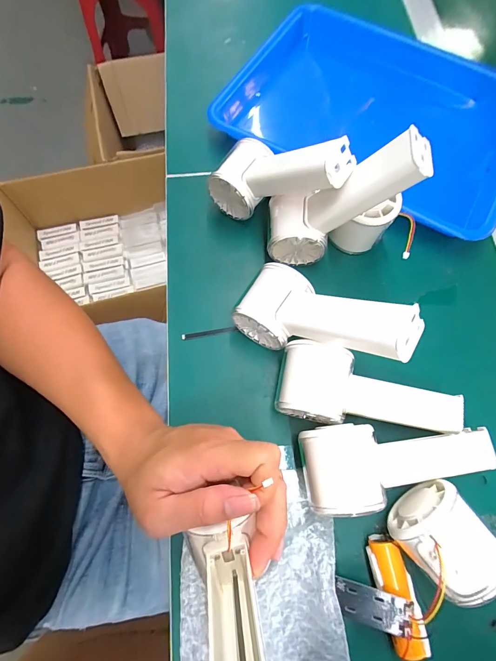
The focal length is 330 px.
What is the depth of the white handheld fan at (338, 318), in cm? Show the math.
Opposite edges: (243, 297), (416, 347)
Actual span ≈ 14.4 cm
Apparent span = sqrt((416 - 243)^2 + (347 - 297)^2) = 180 px
Distance from the camera = focal length * actual span / apparent span = 330 * 14.4 / 180 = 26.4 cm
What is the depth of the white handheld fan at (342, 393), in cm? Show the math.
Opposite edges: (279, 376), (464, 406)
Actual span ≈ 15.8 cm
Apparent span = sqrt((464 - 279)^2 + (406 - 376)^2) = 187 px
Distance from the camera = focal length * actual span / apparent span = 330 * 15.8 / 187 = 27.9 cm
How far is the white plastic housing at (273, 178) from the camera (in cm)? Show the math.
Opposite edges: (208, 190), (349, 143)
Actual span ≈ 13.9 cm
Apparent span = sqrt((349 - 208)^2 + (190 - 143)^2) = 149 px
Distance from the camera = focal length * actual span / apparent span = 330 * 13.9 / 149 = 30.8 cm
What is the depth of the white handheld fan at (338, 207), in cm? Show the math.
Opposite edges: (267, 244), (432, 158)
Actual span ≈ 16.2 cm
Apparent span = sqrt((432 - 267)^2 + (244 - 158)^2) = 186 px
Distance from the camera = focal length * actual span / apparent span = 330 * 16.2 / 186 = 28.7 cm
